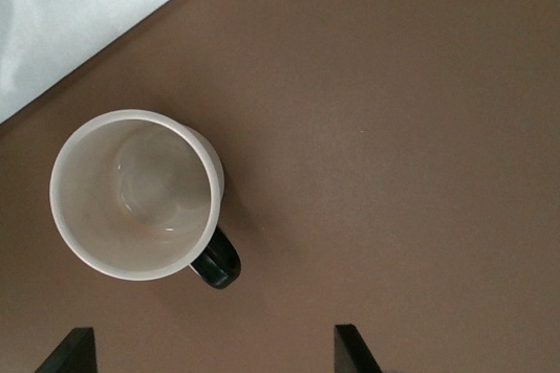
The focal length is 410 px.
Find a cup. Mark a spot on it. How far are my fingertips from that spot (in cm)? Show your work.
Where the fingertips would meet: pixel (215, 331), depth ~ 16.4 cm
Cup: pixel (136, 187), depth ~ 30.7 cm
Forward = object depth - fingertip depth = 30.7 - 16.4 = 14.3 cm
Right of the fingertips ~ -6.9 cm
Down from the fingertips ~ -5.7 cm
Total distance = sqrt(forward**2 + right**2 + down**2) = sqrt(14.3**2 + (-6.9)**2 + (-5.7)**2) = 16.9 cm
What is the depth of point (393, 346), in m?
0.314
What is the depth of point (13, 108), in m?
0.304
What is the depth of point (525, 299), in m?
0.306
